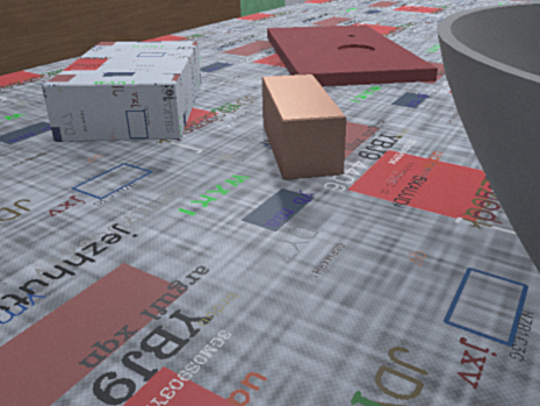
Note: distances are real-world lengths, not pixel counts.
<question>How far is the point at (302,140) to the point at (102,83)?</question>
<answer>13 cm</answer>
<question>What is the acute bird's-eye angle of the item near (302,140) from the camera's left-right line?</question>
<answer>82 deg</answer>
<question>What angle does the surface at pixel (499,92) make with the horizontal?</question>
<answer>73 deg</answer>
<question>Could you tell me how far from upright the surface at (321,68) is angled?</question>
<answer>89 deg</answer>
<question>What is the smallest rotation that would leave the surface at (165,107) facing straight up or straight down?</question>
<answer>90 deg</answer>
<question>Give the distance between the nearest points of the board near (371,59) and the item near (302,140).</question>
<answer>8 cm</answer>
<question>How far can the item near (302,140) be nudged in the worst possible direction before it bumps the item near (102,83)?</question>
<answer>5 cm</answer>
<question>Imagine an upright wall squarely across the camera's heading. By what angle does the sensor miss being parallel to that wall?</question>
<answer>30 deg</answer>
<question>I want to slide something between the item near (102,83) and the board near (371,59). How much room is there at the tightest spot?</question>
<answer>8 cm</answer>
